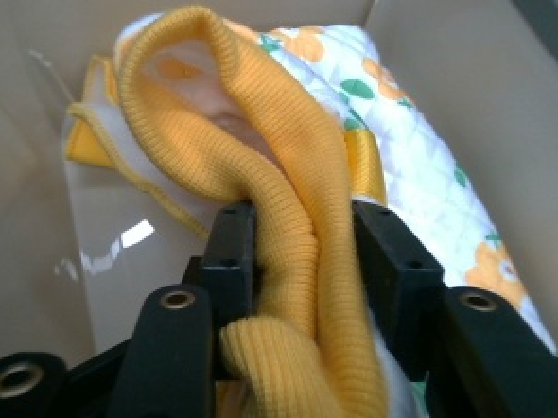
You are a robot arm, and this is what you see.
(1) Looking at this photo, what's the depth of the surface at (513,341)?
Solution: Roughly 63 mm
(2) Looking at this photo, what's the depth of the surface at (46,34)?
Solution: Roughly 162 mm
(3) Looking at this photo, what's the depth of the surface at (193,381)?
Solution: Roughly 54 mm
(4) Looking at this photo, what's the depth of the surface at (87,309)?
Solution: Roughly 164 mm
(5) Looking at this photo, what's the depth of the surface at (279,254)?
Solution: Roughly 93 mm
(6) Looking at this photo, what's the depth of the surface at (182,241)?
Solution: Roughly 180 mm
